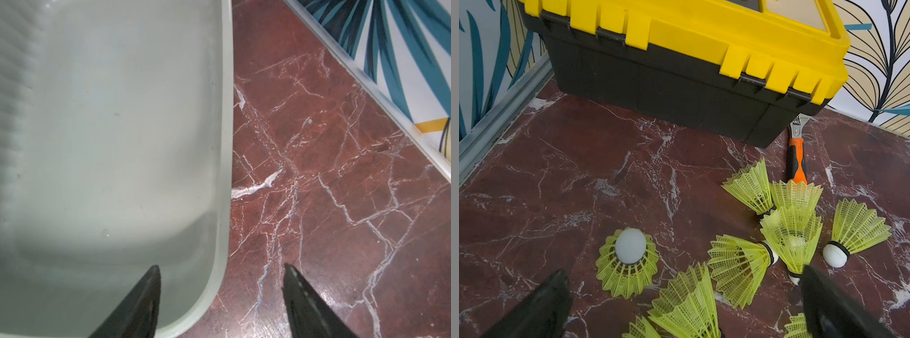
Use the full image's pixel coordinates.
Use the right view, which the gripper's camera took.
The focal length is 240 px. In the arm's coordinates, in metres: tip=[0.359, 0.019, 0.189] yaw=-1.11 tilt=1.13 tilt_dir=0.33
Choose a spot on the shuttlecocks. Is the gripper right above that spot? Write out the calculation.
Shuttlecocks: pixel (628, 263)
Spot straight below the gripper: (635, 310)
Gap right in the image ≈ -0.016 m
Gap up in the image ≈ 0.027 m
Image right, in the arm's axes = (cos(yaw), sin(yaw)) = (cos(-1.11), sin(-1.11)) = (0.445, -0.896)
Image up, in the arm's axes = (-sin(yaw), cos(yaw)) = (0.896, 0.445)
Move = gap right × image right + gap up × image up = -0.016 × (0.445, -0.896) + 0.027 × (0.896, 0.445) = (0.017, 0.026) m
Goal = tip + move = (0.359, 0.019) + (0.017, 0.026) = (0.376, 0.045) m
Distance to move = √(0.017² + 0.026²) = 0.031 m
Lined up (within 0.02 m)? 0.031 ≥ 0.02, so no
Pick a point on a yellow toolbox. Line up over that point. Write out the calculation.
Yellow toolbox: pixel (677, 26)
Spot straight below the gripper: (635, 310)
Gap right in the image ≈ -0.004 m
Gap up in the image ≈ 0.206 m
Image right, in the arm's axes = (cos(yaw), sin(yaw)) = (cos(-1.11), sin(-1.11)) = (0.445, -0.896)
Image up, in the arm's axes = (-sin(yaw), cos(yaw)) = (0.896, 0.445)
Move = gap right × image right + gap up × image up = -0.004 × (0.445, -0.896) + 0.206 × (0.896, 0.445) = (0.183, 0.095) m
Goal = tip + move = (0.359, 0.019) + (0.183, 0.095) = (0.542, 0.114) m
Distance to move = √(0.183² + 0.095²) = 0.206 m
Lined up to begin with (within 0.02 m)? 0.206 ≥ 0.02, so no
